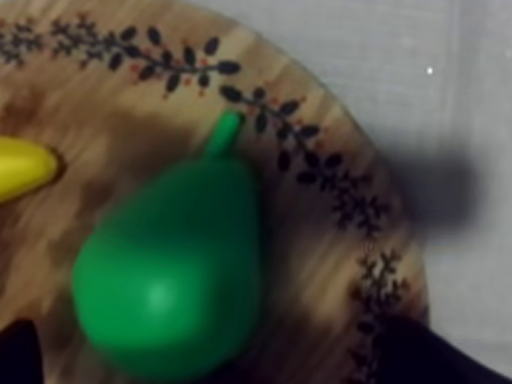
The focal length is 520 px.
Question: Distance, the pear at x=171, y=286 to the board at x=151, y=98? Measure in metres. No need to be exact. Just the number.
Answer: 0.08

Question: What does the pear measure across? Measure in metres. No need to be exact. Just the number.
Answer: 0.08

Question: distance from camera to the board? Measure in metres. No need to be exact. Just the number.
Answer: 0.20

